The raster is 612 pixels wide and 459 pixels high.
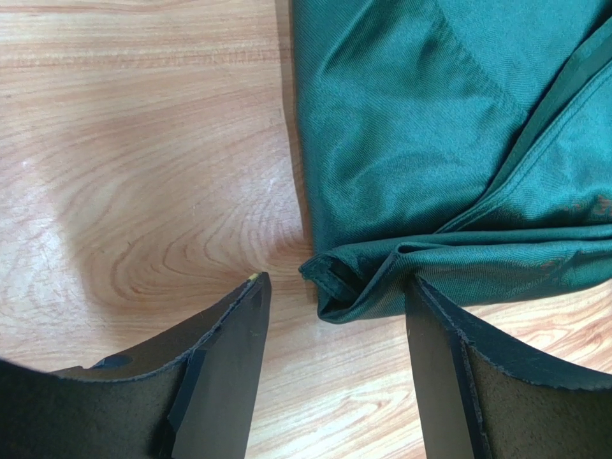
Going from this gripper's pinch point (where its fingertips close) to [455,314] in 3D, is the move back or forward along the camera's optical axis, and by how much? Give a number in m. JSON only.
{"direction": "back", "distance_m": 0.048}

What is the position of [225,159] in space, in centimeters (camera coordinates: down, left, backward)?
(-2.4, 2.7, -14.6)

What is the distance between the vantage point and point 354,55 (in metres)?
0.16

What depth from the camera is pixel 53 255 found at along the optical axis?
0.13 meters

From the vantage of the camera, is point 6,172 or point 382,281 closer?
point 6,172

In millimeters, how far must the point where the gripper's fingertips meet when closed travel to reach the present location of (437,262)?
46

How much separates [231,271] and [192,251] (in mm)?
15

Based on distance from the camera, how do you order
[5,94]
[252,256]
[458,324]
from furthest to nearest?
[252,256]
[5,94]
[458,324]

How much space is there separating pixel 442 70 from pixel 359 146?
5.4 centimetres

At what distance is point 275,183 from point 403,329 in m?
0.09

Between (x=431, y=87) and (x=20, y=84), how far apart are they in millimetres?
144

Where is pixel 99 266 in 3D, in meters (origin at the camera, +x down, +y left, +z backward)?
(0.012, 0.065, -0.135)

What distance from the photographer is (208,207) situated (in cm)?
14.6

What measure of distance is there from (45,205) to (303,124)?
0.281 feet

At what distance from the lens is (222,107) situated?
14.4 centimetres

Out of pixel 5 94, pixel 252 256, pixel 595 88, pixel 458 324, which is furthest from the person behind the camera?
pixel 595 88

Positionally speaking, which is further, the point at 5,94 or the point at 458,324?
the point at 5,94

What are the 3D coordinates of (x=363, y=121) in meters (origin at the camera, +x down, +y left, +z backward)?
(-0.042, -0.023, -0.161)

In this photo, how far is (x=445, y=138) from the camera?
0.18m

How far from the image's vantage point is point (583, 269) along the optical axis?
207mm

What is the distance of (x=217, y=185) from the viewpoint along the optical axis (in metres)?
0.15

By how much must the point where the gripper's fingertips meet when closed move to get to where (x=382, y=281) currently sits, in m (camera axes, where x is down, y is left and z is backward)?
(-0.001, -0.018, -0.007)

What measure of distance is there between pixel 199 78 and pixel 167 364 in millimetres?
100

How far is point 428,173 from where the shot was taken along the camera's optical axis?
173 mm

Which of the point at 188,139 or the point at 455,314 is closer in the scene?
the point at 455,314

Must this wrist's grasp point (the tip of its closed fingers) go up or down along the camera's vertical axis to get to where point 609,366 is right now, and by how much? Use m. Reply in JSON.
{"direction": "down", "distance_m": 0.069}

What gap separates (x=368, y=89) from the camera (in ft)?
0.53
